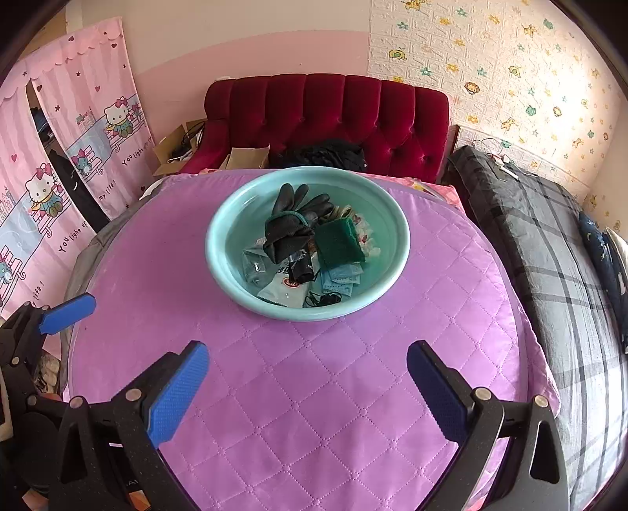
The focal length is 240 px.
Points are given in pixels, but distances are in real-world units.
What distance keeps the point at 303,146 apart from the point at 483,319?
0.975 m

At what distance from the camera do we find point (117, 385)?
0.261 meters

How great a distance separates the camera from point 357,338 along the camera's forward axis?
310mm

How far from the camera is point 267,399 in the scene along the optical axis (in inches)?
10.63

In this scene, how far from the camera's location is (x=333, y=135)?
3.277 feet

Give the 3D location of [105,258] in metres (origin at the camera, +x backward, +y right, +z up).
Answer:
(-0.389, -0.449, 0.031)

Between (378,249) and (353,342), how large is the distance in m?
0.135

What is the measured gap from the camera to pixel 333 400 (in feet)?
0.871

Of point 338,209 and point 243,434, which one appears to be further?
point 338,209

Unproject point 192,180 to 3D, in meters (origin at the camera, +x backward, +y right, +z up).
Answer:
(-0.515, -0.290, 0.227)

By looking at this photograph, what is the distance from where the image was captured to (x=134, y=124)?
38.81 inches

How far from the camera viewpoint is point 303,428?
248 mm

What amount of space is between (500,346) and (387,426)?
21.3 centimetres

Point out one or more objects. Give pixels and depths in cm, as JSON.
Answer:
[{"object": "green sponge", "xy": [338, 241], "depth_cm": 33.3}, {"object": "red tufted sofa", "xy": [353, 105], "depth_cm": 90.8}, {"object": "purple quilted tabletop", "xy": [314, 393], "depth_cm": 27.3}]

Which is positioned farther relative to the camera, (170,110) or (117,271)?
(170,110)

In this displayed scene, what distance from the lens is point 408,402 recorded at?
0.252 m

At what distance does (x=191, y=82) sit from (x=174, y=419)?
1574mm

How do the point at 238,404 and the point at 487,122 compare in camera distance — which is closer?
the point at 238,404
